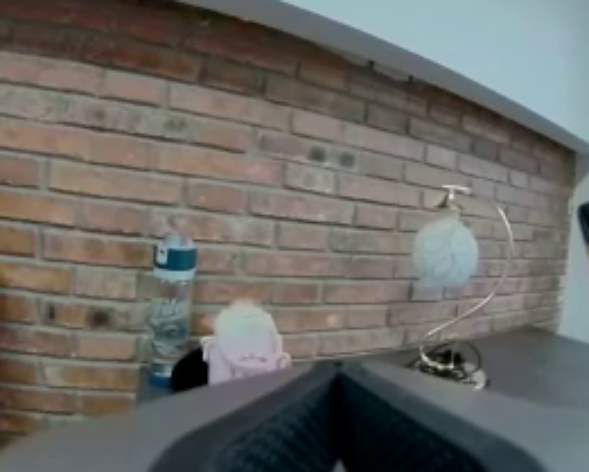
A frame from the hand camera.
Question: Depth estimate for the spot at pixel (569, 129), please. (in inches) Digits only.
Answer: 32.8

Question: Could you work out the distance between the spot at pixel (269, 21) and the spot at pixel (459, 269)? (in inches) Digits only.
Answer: 22.9

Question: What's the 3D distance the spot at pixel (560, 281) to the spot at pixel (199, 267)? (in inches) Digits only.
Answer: 50.9

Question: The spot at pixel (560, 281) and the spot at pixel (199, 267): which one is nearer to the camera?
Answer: spot at pixel (199, 267)

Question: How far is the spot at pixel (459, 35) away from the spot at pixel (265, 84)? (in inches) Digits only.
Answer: 18.1

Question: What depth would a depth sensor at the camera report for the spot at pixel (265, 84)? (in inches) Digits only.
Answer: 25.2

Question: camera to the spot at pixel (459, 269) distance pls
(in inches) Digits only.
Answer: 22.6

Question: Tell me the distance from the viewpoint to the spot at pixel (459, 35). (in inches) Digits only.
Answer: 25.0

